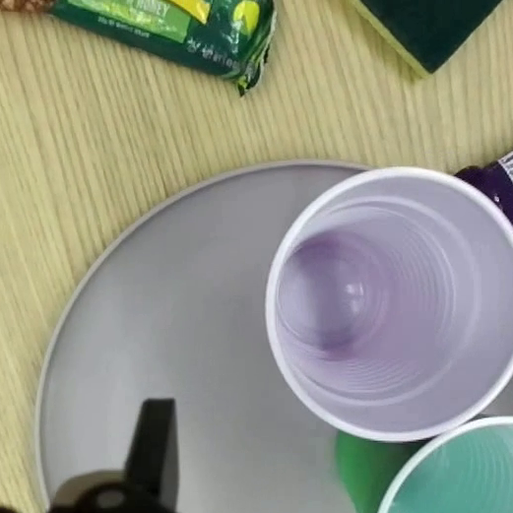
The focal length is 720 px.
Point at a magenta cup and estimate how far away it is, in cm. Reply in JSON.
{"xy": [398, 294], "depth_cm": 34.4}
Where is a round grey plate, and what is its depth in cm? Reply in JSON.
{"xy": [161, 327], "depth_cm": 35.6}
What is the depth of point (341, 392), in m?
0.284
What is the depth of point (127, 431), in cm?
36.1
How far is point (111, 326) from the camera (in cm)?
35.1
